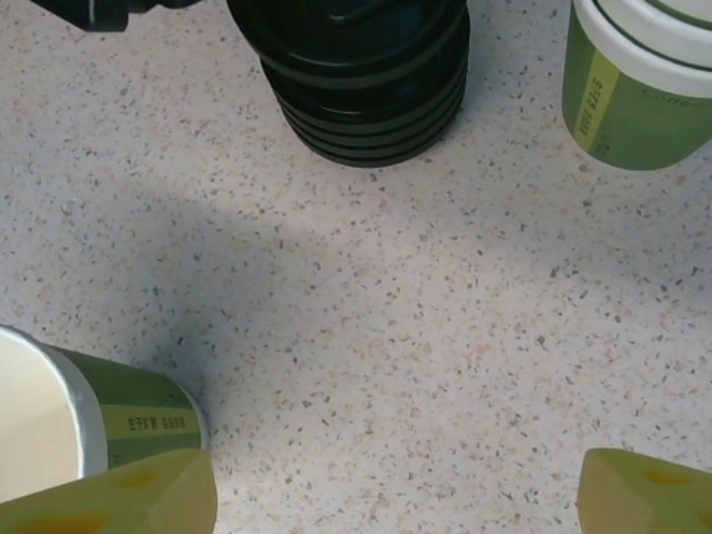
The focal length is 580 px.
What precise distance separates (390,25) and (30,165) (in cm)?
22.4

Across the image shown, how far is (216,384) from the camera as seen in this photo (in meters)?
0.279

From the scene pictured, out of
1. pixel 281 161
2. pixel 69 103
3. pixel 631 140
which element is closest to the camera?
pixel 631 140

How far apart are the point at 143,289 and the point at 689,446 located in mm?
263

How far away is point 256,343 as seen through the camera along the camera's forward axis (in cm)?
28.0

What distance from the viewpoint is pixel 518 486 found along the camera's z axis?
242 mm

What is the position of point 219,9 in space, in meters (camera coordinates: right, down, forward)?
(-0.077, -0.146, 0.327)

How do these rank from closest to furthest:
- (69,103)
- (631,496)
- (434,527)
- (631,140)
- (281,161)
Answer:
(631,496) < (631,140) < (434,527) < (281,161) < (69,103)

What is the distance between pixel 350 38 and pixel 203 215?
124mm

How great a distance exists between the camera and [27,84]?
1.120 ft

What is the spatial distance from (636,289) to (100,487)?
23.5cm

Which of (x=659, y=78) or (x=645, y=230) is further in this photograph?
(x=645, y=230)

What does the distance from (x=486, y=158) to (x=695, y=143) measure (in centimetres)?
9.2

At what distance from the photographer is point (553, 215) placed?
265 mm

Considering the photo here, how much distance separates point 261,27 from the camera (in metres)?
0.225

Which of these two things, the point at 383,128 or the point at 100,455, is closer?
the point at 100,455

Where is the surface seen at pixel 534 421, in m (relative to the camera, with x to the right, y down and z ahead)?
(0.078, 0.067, 0.247)

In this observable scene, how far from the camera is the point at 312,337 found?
275mm

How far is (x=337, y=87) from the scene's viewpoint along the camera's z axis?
0.744ft

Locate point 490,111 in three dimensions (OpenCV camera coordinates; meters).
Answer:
(0.067, -0.077, 0.282)

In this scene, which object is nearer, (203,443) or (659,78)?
(659,78)

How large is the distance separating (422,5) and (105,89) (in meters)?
0.200

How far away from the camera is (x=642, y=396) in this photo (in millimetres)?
240
